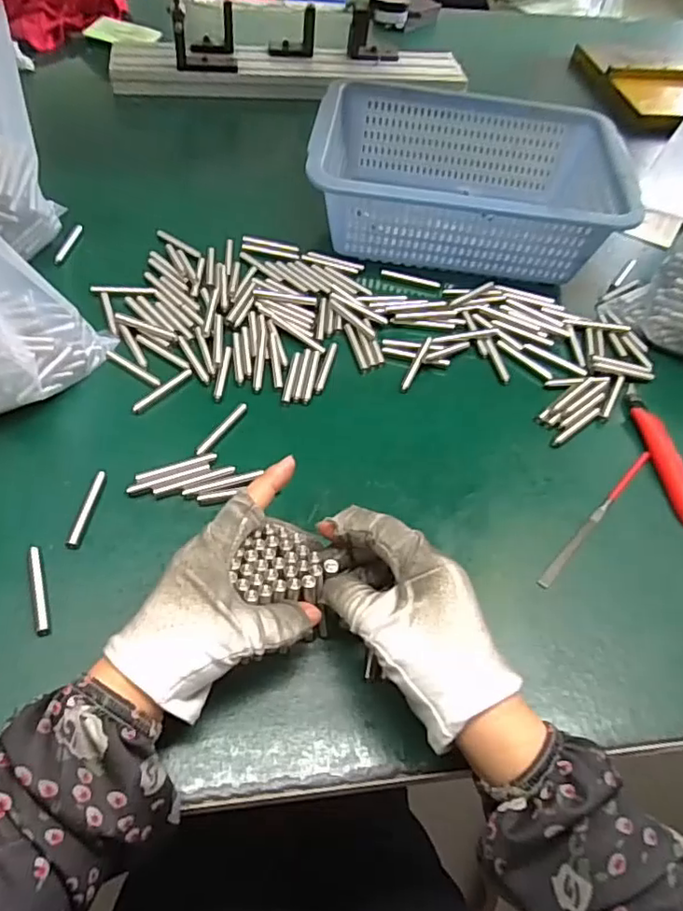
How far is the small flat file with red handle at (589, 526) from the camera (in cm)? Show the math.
Endpoints: (645, 453), (540, 587)
Physical size ≈ 12.4 cm
Size in pixels = √((645 − 540)² + (587 − 453)²) = 170 px
Focal length ≈ 600 px
Distance = focal length × physical size / size in pixels = 600 × 12.4 / 170 = 43.8 cm
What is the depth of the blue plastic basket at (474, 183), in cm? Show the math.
Endpoints: (304, 166), (644, 211)
Physical size ≈ 36.3 cm
Size in pixels = √((644 − 304)² + (211 − 166)²) = 343 px
Distance = focal length × physical size / size in pixels = 600 × 36.3 / 343 = 63.5 cm
